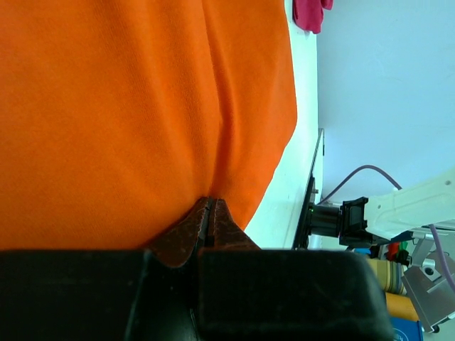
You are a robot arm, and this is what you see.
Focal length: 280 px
Figure out whether the orange cloth seen at 144,106 lies left or right of the hand. Answer: Left.
